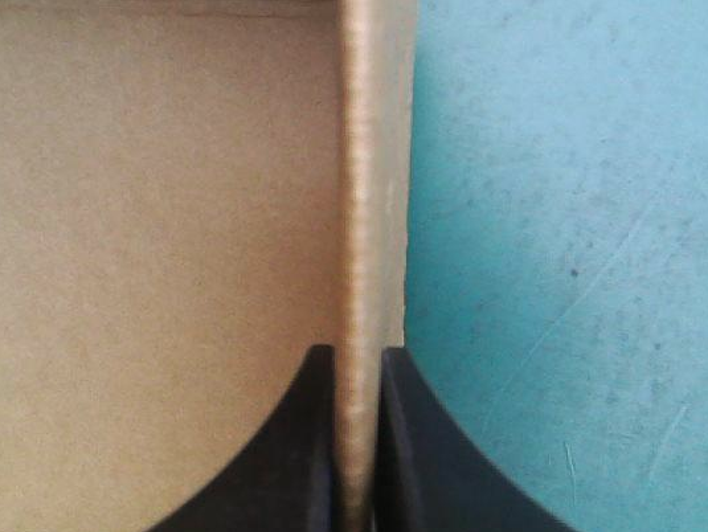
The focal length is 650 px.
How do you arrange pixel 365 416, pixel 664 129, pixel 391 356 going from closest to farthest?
pixel 365 416
pixel 391 356
pixel 664 129

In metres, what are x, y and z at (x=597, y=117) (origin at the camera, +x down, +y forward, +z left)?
(-0.044, 0.190, -0.071)

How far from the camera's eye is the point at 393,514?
0.274ft

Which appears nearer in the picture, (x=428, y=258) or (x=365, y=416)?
(x=365, y=416)

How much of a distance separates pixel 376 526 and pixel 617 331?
0.120 meters

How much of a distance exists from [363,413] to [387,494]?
1.1 cm

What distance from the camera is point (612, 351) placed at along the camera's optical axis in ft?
0.646

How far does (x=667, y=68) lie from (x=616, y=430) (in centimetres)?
10.7

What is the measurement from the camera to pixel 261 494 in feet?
0.246

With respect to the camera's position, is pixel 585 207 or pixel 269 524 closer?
pixel 269 524

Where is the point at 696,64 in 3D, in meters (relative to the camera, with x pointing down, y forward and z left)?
(-0.057, 0.184, -0.097)

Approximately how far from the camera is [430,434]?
0.090 metres

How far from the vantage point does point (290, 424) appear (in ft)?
0.300

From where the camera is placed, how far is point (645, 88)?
0.187 meters

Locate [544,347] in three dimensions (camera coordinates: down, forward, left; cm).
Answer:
(2.4, 20.0, -5.7)

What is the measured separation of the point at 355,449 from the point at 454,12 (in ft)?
0.473

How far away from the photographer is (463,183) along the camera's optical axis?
0.650 feet

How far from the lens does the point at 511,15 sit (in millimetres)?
190

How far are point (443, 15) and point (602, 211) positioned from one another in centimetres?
7.5

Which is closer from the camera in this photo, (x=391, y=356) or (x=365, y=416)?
(x=365, y=416)

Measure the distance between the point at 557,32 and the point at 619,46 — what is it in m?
0.018

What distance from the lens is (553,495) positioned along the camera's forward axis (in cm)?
20.4

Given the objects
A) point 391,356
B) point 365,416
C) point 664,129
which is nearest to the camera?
point 365,416
